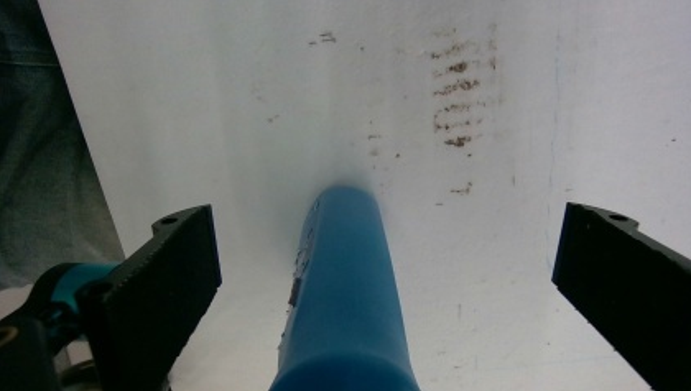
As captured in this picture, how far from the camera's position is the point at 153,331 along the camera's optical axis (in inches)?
2.79

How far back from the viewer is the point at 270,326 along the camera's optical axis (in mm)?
273

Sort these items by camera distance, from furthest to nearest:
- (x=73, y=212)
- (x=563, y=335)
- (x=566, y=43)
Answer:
1. (x=73, y=212)
2. (x=563, y=335)
3. (x=566, y=43)

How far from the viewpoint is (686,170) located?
0.237m

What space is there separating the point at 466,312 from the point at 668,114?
0.188 m

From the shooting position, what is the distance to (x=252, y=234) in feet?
0.820

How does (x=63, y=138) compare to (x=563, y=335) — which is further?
(x=63, y=138)

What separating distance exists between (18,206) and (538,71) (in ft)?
1.402

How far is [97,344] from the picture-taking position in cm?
6.0

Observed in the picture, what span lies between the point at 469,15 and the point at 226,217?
0.200 metres

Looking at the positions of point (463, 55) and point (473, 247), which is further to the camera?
point (473, 247)

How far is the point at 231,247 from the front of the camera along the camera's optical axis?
253 millimetres

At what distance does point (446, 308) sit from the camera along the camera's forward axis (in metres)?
0.269

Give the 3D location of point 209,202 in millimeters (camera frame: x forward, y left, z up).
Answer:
(243, 92, -5)

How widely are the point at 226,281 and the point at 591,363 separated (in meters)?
0.297

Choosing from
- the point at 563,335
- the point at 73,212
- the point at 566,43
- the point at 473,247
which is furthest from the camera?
the point at 73,212

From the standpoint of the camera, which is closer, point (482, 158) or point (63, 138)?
point (482, 158)

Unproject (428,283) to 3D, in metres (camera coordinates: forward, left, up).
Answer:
(0.263, -0.061, -0.065)

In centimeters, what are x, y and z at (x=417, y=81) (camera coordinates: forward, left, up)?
(21.9, -4.4, 7.0)

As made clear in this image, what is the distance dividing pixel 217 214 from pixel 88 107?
0.103 metres

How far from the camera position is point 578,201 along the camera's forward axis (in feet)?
0.800

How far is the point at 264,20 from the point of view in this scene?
20.8 centimetres

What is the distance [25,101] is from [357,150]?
0.967 ft
